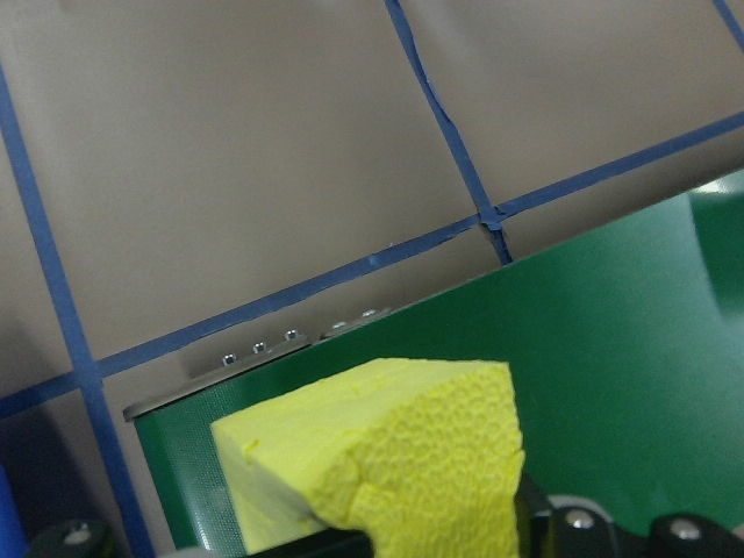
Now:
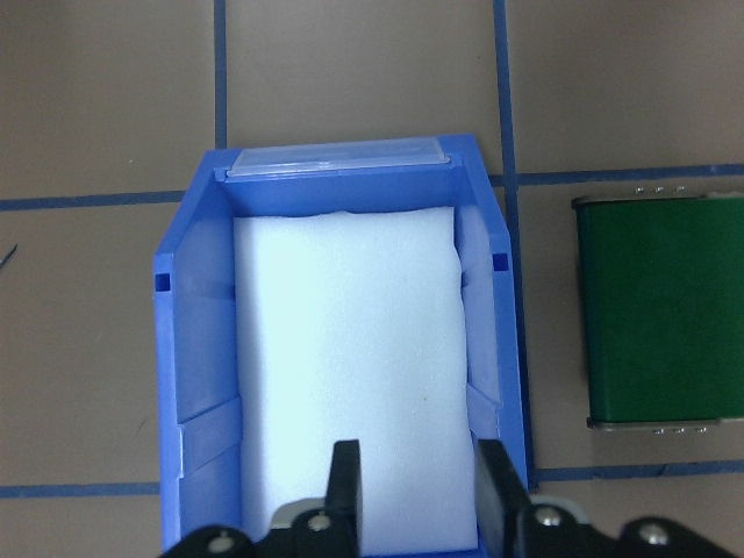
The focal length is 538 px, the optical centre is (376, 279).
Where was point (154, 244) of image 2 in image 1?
out of view
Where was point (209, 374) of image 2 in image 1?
out of view
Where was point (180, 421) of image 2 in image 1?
out of view
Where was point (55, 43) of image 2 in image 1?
out of view
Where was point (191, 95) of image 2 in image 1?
out of view
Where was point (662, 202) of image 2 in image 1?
[255, 372]
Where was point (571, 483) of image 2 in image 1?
out of view
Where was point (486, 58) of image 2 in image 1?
[4, 208]
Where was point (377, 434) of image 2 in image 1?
out of view
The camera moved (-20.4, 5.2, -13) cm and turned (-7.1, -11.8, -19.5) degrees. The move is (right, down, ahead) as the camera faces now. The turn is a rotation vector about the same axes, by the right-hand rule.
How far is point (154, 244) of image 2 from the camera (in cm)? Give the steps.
Same point in image 1: out of view, so can't triangulate
Estimated depth ≈ 44.7 cm
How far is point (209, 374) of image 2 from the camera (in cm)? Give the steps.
Same point in image 1: out of view, so can't triangulate
Estimated depth ≈ 35.3 cm
